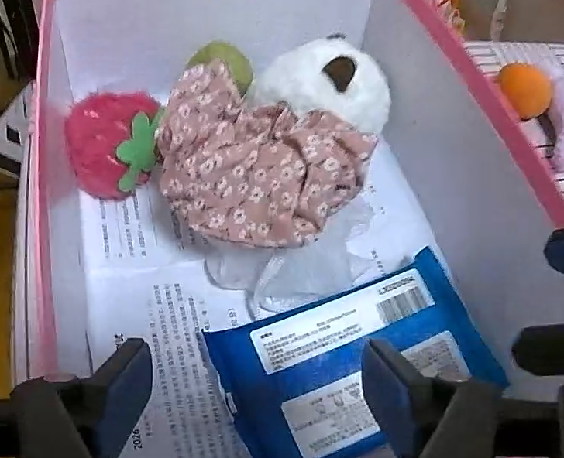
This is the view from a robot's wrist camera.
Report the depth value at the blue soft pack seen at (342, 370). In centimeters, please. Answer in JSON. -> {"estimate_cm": 26.5}
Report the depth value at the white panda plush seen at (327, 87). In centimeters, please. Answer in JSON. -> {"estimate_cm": 30.6}
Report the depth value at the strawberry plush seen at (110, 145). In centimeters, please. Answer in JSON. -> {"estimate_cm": 30.4}
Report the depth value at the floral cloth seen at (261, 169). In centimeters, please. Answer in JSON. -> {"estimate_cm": 24.9}
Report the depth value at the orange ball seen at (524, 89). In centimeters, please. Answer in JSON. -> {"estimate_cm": 39.3}
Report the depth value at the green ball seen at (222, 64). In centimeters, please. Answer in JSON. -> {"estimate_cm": 26.2}
